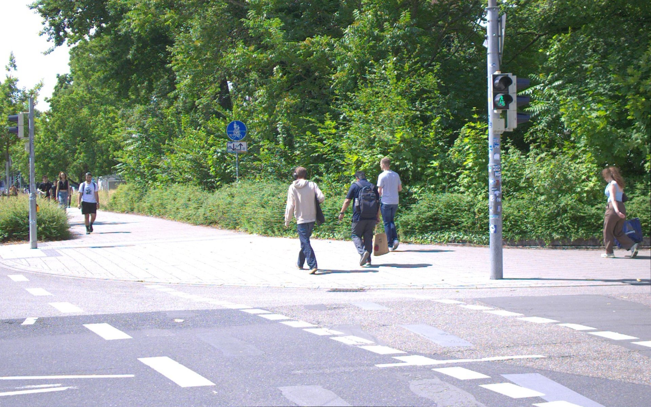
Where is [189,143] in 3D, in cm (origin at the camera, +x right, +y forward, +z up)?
(-461, 3991, 190)

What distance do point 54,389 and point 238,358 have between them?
73.1 inches

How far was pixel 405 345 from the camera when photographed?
10390 mm

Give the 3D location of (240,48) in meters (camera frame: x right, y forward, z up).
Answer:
(-2.51, 35.19, 4.53)

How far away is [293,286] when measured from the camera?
689 inches

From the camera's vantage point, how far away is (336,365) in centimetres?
928

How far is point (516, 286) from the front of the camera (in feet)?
56.5

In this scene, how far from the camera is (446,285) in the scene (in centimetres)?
1747

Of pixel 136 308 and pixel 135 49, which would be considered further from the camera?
pixel 135 49

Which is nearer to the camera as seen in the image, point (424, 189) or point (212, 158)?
point (424, 189)

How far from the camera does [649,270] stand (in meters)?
19.2

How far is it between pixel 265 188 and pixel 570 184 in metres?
10.2

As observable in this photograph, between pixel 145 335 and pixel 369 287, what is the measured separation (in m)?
6.65

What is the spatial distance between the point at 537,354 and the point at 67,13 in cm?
4319

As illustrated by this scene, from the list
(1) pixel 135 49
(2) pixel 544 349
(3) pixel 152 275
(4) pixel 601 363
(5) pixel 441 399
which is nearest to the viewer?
(5) pixel 441 399

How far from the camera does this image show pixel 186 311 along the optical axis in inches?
529

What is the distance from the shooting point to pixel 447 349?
33.1ft

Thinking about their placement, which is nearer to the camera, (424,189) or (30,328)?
(30,328)

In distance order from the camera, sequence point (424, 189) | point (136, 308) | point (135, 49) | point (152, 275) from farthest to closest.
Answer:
point (135, 49) > point (424, 189) > point (152, 275) > point (136, 308)

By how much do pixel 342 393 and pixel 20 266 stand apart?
595 inches

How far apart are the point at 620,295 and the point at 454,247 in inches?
318

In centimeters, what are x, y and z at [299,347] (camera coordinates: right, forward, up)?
(-21, 1043, -132)

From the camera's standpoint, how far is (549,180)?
2504 cm
